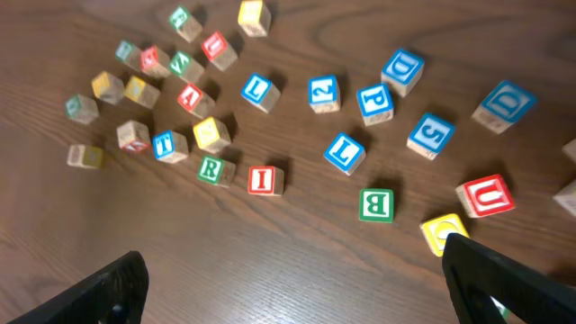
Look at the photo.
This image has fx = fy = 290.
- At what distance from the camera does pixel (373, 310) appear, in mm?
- 284 mm
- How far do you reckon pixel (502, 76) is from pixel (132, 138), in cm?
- 43.6 cm
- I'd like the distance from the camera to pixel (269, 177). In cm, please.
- 31.4 cm
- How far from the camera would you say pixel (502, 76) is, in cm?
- 28.5 cm
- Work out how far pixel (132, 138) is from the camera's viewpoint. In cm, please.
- 39.1 cm
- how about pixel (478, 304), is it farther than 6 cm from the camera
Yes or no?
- yes
